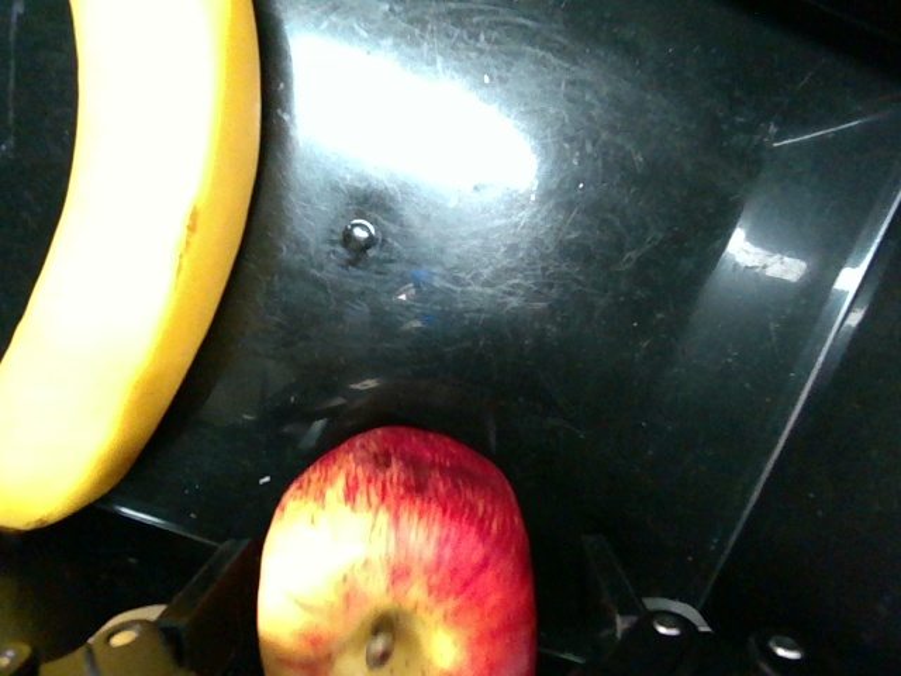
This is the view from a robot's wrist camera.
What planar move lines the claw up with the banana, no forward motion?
left 0.066 m; up 0.077 m

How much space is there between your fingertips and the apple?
0.056 m

